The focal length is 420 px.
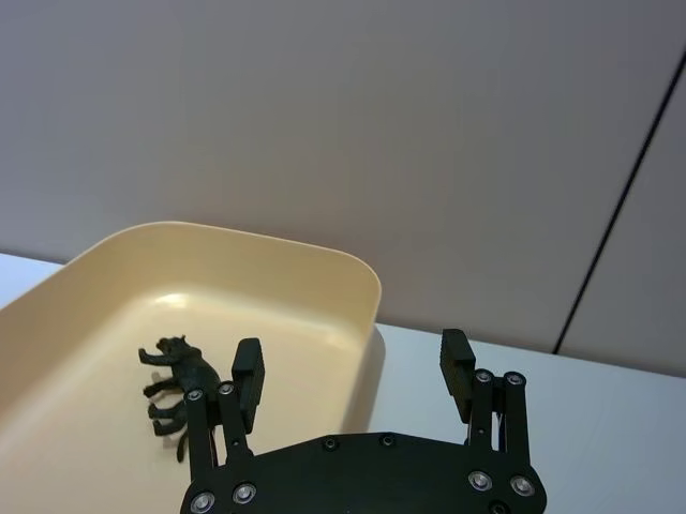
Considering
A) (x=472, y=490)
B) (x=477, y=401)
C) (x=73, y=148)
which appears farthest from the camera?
(x=73, y=148)

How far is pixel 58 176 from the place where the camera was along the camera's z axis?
0.399 meters

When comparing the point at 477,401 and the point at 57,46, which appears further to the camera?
the point at 57,46

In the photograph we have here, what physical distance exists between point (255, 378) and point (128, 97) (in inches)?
10.97

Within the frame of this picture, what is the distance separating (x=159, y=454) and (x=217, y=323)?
126 millimetres

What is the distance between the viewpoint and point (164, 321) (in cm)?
39.5

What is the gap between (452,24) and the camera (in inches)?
9.77

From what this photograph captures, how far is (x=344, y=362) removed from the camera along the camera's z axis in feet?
1.174

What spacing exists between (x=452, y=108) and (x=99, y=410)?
1.117ft

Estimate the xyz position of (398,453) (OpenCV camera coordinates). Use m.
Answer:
(0.015, 0.051, 0.110)

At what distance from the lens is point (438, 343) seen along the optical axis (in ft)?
1.261

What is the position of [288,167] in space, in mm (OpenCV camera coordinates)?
(-41, -71, 334)

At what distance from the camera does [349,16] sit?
259 millimetres

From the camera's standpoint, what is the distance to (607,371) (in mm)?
361

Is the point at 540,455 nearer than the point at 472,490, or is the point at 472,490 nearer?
the point at 472,490

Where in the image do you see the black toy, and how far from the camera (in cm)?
(177,381), 32.2 cm

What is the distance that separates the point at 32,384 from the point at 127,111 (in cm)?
22.6

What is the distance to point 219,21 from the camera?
280 millimetres
